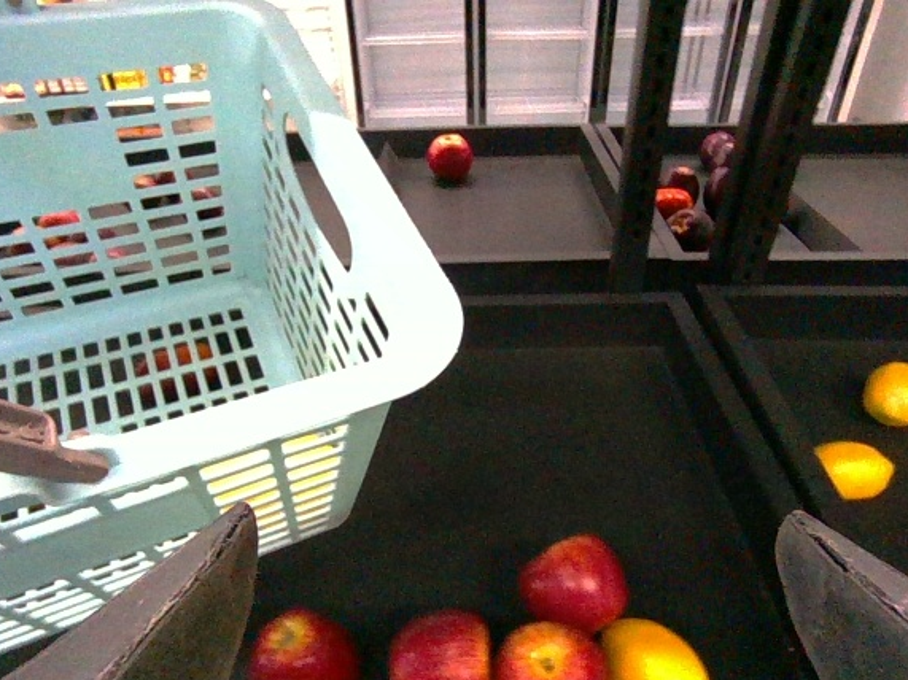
Operator: Is the wide brown ribbed handle at 10,437 within 5 centimeters of the gripper's line of approach? Yes or no?
Robot: No
Operator: Which way is the basket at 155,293, left or right of the gripper jaws?
Robot: Left
Operator: Question for the scene: gripper goes 47 centimeters ahead in its facing direction — is the basket still beyond it? Yes or no?
Robot: No
